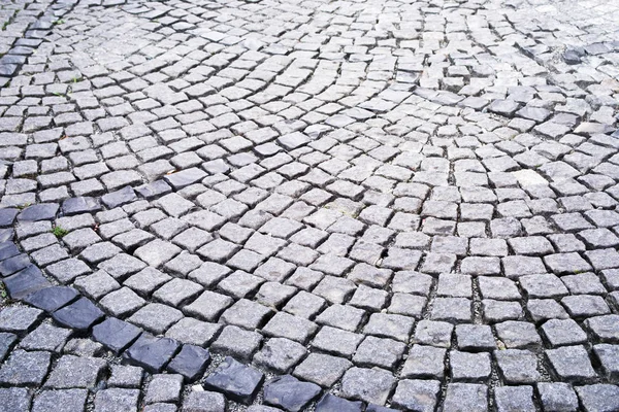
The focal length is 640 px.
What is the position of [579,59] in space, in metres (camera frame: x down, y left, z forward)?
(-1.47, -2.69, 6.44)

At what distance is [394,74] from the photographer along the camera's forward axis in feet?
21.1

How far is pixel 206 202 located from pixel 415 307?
5.81 feet

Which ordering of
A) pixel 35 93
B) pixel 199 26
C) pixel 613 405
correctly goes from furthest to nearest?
pixel 199 26 > pixel 35 93 > pixel 613 405

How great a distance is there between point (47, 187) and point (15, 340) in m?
1.63

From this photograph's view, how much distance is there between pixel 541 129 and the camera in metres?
5.38

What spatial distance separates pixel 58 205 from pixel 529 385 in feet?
11.1

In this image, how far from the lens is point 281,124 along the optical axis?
564 cm

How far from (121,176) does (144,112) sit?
107 cm

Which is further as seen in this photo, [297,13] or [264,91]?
[297,13]

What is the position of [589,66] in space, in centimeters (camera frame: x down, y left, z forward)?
(-137, -274, 632)

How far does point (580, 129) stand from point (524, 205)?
1.28 m

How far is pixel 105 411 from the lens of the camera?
3137 millimetres

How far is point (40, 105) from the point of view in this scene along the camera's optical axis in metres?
5.93

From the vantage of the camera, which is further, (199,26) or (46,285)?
(199,26)

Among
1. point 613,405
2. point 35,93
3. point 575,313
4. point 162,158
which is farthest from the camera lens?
point 35,93

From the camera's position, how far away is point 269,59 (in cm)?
677

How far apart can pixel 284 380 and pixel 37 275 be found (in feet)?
5.78

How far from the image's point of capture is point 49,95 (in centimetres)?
611

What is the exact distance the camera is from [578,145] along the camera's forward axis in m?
5.17

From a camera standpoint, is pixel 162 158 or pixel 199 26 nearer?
pixel 162 158

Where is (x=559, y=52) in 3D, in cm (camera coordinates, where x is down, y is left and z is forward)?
(-158, -257, 662)

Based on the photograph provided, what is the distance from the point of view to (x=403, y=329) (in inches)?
141
